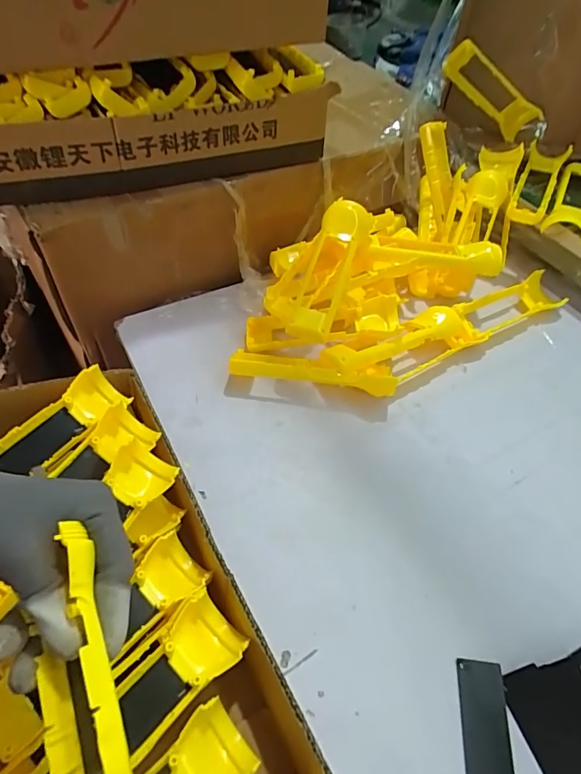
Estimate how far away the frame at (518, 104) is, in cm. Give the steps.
Endpoints: (452, 50), (525, 127)
True size ~ 14.5 cm
Size in the image = sqrt((525 - 452)**2 + (127 - 50)**2) = 106 px
Focal length ~ 450 px
Depth = focal length * true size / size in the image = 450 * 14.5 / 106 = 61.6 cm
